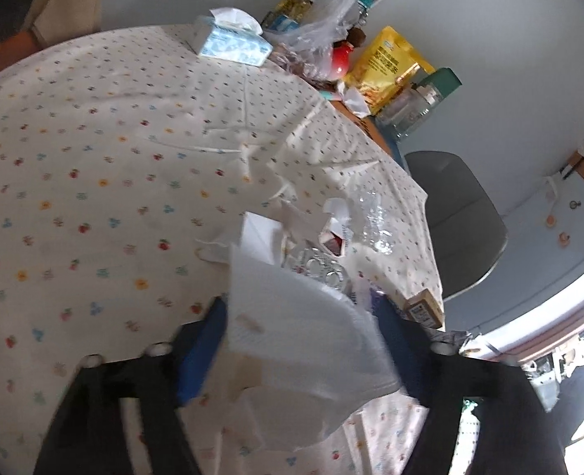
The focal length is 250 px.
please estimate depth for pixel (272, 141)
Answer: Looks like 28.6 centimeters.
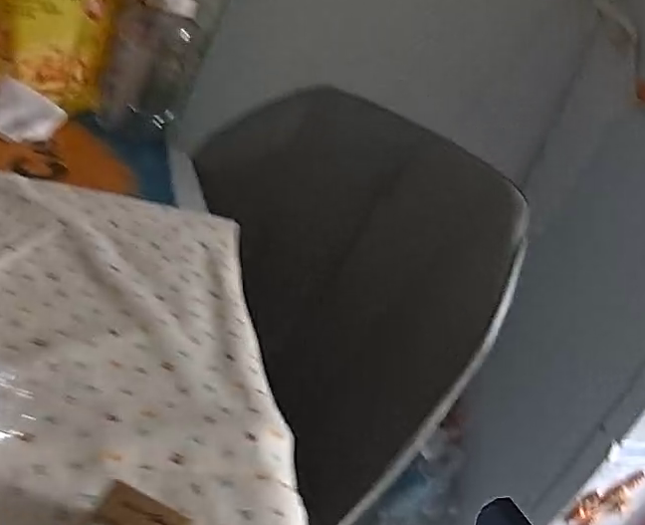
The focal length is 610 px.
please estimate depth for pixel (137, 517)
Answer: Looks like 25.5 centimeters.
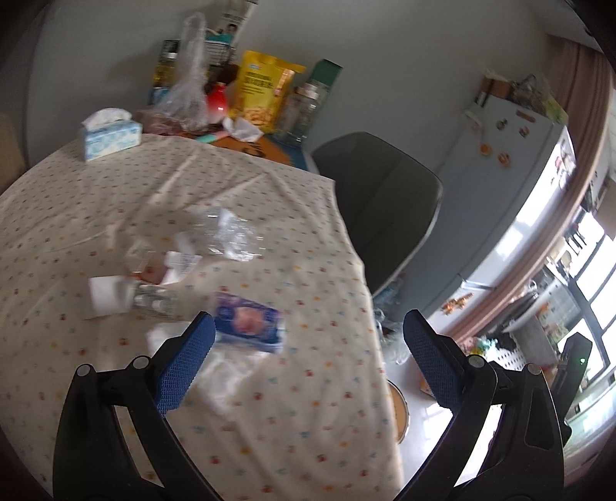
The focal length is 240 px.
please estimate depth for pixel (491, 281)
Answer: Looks like 95.1 centimeters.
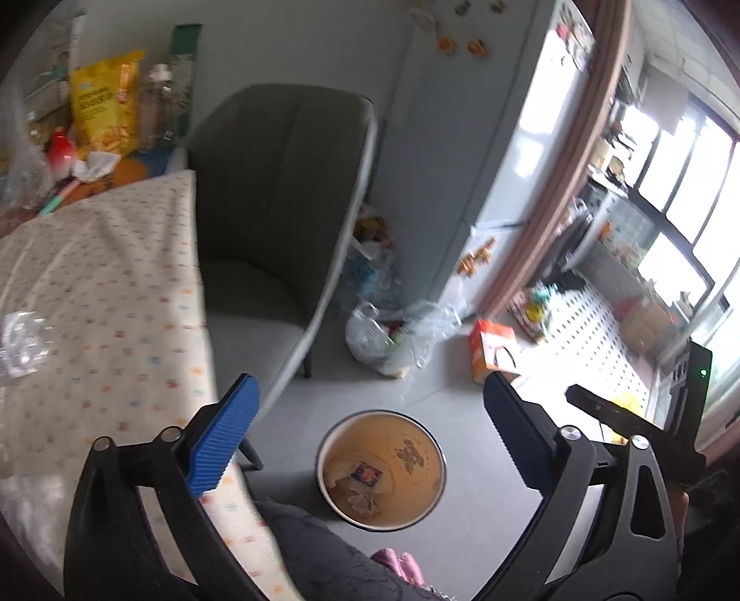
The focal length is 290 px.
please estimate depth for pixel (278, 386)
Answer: Looks like 50.8 centimeters.
